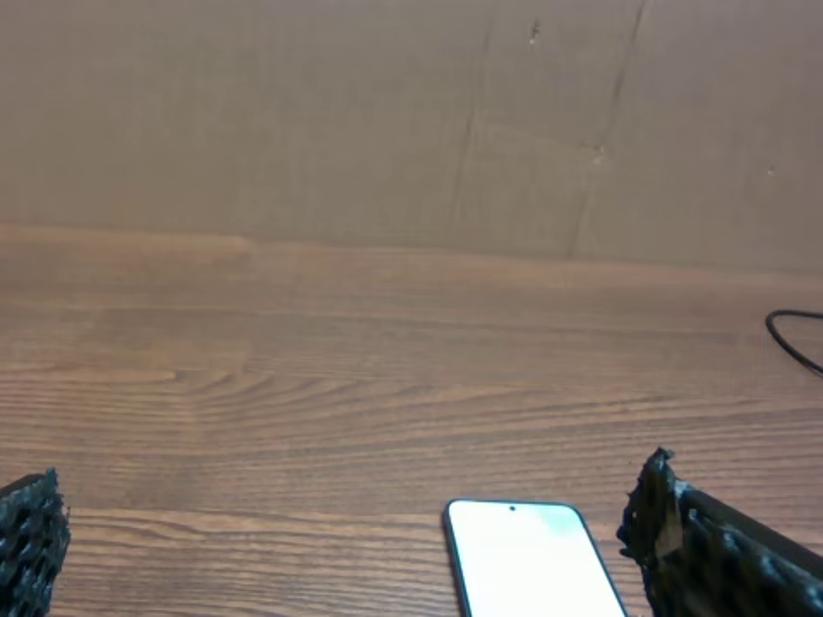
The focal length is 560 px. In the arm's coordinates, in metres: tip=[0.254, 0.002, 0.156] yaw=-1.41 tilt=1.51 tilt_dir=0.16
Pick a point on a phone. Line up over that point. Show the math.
Phone: pixel (525, 556)
Spot straight below the gripper: below the image
Gap right in the image ≈ 0.114 m
Gap up in the image ≈ 0.117 m
Image right, in the arm's axes = (cos(yaw), sin(yaw)) = (cos(-1.41), sin(-1.41)) = (0.160, -0.987)
Image up, in the arm's axes = (-sin(yaw), cos(yaw)) = (0.987, 0.160)
Move = gap right * image right + gap up * image up = 0.114 * (0.160, -0.987) + 0.117 * (0.987, 0.160) = (0.134, -0.094) m
Target = tip + move = (0.254, 0.002) + (0.134, -0.094) = (0.388, -0.092) m
Length of the move = sqrt(0.134^2 + (-0.094)^2) = 0.164 m
Lined up before the move (within 0.02 m)? 0.164 >= 0.02, so no
